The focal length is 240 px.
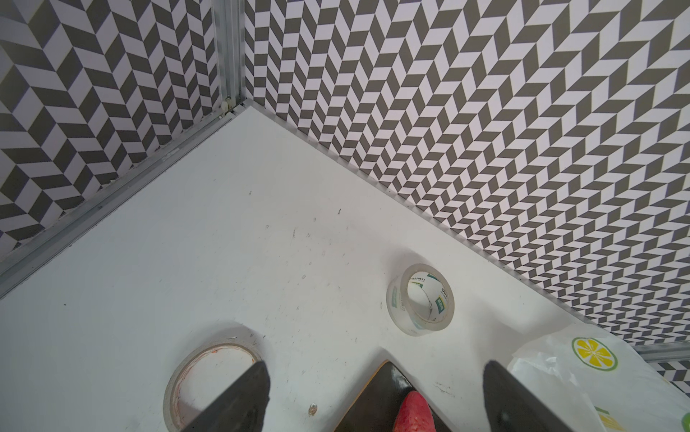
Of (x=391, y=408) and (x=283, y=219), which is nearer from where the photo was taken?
(x=391, y=408)

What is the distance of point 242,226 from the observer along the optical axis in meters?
0.367

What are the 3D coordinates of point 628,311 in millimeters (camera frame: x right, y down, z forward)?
(624, 167, 581)

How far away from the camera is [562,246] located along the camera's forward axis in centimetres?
50.8

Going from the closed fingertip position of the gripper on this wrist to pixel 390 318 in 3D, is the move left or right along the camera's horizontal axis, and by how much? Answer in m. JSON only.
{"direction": "right", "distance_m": 0.032}

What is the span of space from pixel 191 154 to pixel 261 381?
1.389 feet

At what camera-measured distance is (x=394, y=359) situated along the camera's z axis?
373 millimetres

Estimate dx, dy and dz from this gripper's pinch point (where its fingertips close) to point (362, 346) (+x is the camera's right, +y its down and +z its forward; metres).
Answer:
(-0.013, 0.104, 0.268)

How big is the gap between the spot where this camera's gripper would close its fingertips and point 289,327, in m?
0.272

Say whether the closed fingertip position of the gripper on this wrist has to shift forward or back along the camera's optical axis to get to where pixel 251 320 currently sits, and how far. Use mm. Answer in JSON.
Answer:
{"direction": "forward", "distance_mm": 222}

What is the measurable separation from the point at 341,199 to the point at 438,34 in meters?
0.278

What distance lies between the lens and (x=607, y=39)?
279mm

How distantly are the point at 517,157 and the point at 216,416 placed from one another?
0.481 m

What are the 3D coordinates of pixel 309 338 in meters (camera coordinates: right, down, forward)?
(-0.087, 0.134, 0.337)

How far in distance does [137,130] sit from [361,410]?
47.4 cm

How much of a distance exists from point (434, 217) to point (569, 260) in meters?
0.301

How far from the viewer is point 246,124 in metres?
0.451

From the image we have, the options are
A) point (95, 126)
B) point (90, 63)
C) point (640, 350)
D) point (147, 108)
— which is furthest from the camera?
point (640, 350)

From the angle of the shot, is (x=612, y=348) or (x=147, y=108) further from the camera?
(x=612, y=348)

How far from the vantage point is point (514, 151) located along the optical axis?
1.322 ft

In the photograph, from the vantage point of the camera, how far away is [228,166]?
0.400 meters

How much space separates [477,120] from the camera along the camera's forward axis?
0.385m

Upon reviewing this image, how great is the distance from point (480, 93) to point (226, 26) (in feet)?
1.291

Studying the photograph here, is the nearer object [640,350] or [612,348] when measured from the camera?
[612,348]

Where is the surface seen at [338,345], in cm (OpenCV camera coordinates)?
(-4.9, 14.8, 34.9)

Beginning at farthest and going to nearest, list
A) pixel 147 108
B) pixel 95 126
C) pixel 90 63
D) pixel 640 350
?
pixel 640 350
pixel 147 108
pixel 95 126
pixel 90 63

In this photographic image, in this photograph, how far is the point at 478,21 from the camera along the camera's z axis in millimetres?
300
